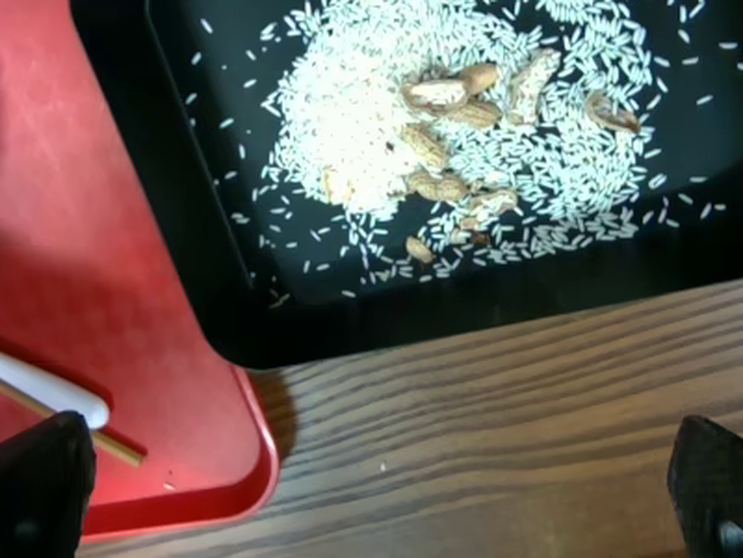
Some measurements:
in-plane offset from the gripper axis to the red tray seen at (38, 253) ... Left 180 mm, down 74 mm.
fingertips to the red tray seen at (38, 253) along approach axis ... 204 mm.
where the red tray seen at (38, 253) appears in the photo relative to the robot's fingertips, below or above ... Above.
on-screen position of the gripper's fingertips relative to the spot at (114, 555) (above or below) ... Above.
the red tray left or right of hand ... Left.
